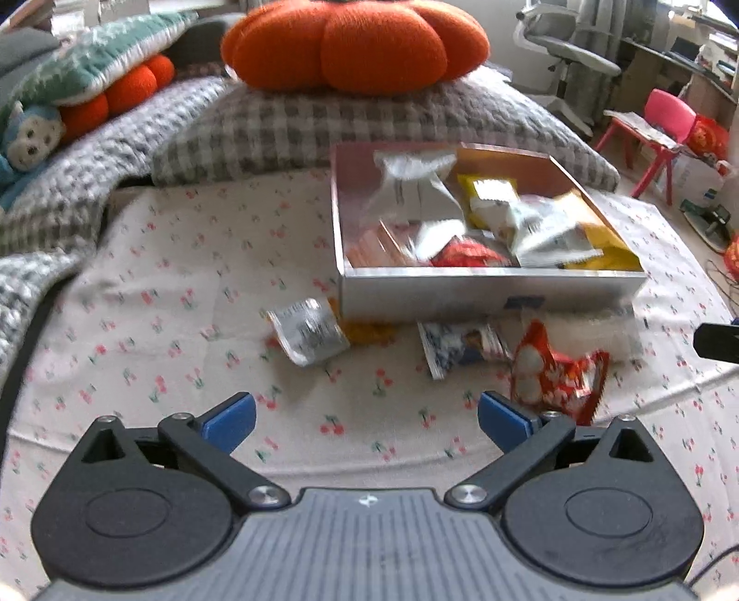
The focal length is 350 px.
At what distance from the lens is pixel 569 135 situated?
370 mm

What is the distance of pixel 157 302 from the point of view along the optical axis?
0.811 ft

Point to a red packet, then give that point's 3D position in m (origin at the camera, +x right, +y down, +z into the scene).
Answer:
(556,372), at (0.109, 0.033, 0.173)

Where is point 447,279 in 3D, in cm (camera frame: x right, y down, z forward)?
(4.8, -2.1, 19.8)

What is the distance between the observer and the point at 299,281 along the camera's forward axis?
0.262 metres

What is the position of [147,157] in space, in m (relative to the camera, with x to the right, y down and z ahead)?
(-0.298, -0.213, 0.364)

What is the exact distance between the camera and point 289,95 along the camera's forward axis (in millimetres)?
347

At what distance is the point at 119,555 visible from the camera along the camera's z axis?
35 mm

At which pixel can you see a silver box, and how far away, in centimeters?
(489,287), 20.6 centimeters

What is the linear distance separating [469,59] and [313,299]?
0.351 m

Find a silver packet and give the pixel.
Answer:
(309, 329)

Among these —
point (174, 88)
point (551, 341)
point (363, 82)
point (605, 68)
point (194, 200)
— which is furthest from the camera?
point (605, 68)

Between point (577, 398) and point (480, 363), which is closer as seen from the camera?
point (577, 398)

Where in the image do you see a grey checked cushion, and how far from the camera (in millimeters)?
(369, 124), 348 millimeters

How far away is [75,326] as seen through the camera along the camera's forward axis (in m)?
0.227

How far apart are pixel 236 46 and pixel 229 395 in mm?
393

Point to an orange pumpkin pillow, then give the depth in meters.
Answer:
(355, 42), 0.272 meters

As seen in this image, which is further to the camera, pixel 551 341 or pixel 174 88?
pixel 174 88

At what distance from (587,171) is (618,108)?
1.993 meters

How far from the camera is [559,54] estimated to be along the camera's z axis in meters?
1.092

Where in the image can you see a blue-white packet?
[459, 346]

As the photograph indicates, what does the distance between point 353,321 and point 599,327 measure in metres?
0.181

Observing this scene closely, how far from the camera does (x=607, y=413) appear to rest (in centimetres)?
18.7
